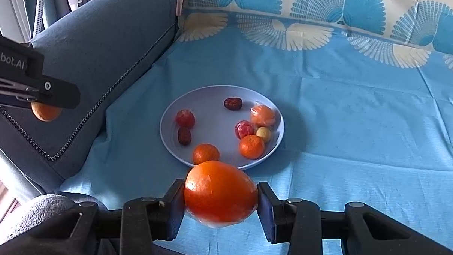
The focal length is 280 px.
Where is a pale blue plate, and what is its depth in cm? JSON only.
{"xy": [215, 121], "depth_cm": 48.0}
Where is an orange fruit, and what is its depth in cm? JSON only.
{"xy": [250, 145], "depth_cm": 40.7}
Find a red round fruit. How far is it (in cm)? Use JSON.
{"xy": [184, 118], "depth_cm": 45.6}
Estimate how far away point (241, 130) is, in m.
0.432
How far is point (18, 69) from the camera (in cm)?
10.4
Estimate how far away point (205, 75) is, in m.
0.594
